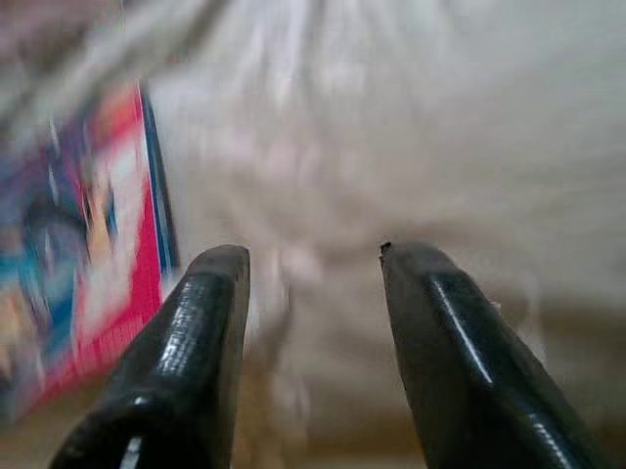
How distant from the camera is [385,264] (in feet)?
0.330

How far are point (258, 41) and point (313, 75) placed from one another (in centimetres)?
8.0

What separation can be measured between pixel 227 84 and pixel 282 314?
0.684 feet

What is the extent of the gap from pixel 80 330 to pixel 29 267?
6.9cm

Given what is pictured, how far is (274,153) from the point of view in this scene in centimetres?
26.3

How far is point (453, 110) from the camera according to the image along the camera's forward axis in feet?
0.807

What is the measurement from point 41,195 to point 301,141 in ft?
0.606

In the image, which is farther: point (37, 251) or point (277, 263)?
point (37, 251)

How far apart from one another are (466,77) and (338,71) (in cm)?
9.1

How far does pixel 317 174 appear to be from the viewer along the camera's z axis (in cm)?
24.3

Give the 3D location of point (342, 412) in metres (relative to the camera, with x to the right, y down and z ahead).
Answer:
(0.013, 0.077, 0.169)

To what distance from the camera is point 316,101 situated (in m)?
0.282

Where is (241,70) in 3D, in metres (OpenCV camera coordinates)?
(-0.059, -0.134, 0.326)

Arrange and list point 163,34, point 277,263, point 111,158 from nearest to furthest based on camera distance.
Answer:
point 277,263 → point 111,158 → point 163,34

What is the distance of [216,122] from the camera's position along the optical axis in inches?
11.57

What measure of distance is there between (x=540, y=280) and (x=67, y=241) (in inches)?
10.38

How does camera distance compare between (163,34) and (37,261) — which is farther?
(163,34)

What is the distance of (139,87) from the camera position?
0.340 meters

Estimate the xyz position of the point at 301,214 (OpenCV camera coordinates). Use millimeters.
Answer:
(-6, -10, 229)

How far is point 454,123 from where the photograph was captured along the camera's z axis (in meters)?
0.240

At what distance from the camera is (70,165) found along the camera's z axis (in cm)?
28.4

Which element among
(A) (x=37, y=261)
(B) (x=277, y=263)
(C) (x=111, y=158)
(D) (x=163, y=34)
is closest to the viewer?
(B) (x=277, y=263)

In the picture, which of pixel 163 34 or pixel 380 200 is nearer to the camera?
pixel 380 200
